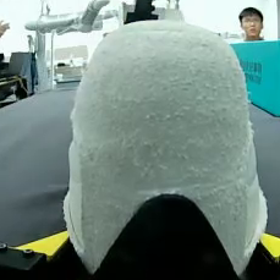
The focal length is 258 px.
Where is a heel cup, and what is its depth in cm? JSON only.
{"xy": [164, 135], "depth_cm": 7.1}
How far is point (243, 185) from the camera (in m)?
0.079
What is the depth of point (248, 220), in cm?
8.3
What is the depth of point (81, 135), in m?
0.076
